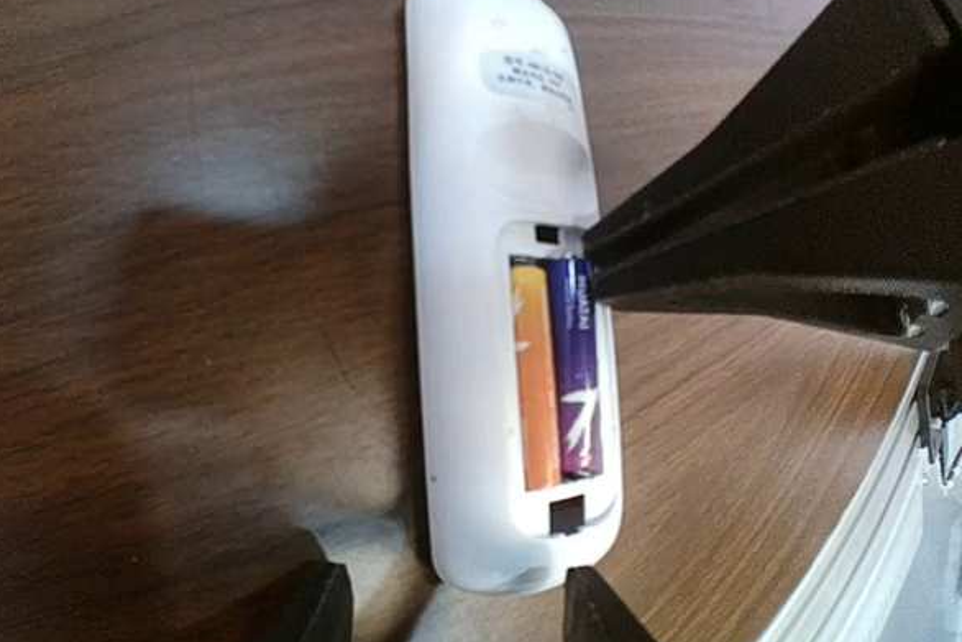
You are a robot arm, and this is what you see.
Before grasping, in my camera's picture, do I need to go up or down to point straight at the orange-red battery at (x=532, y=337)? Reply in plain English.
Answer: Up, in the camera frame.
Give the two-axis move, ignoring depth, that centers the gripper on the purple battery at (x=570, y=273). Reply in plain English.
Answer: Adjust 2.3 centimetres right and 4.8 centimetres up.
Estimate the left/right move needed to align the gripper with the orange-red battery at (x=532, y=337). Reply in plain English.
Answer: Just about 1.4 centimetres right.
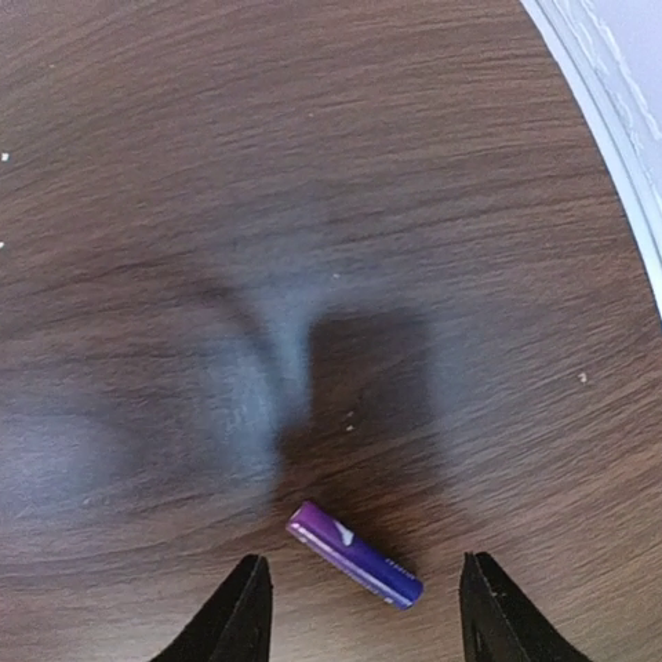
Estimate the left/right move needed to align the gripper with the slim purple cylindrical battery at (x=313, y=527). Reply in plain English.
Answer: Just about 1.4 centimetres left.
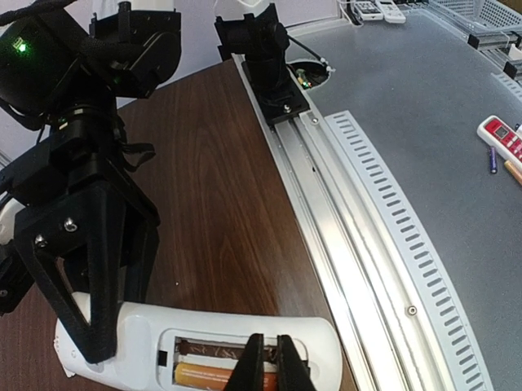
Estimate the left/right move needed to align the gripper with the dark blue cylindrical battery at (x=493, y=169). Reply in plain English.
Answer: Just about 28.9 centimetres right.
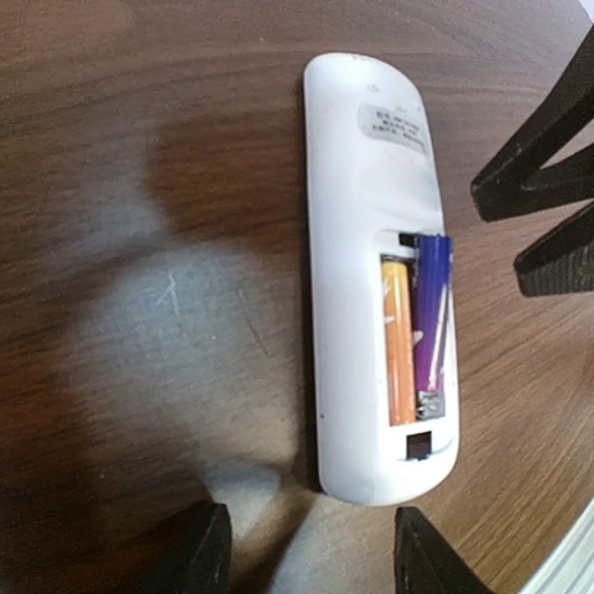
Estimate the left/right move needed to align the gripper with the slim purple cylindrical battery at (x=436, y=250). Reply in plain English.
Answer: Just about 3.4 centimetres right.
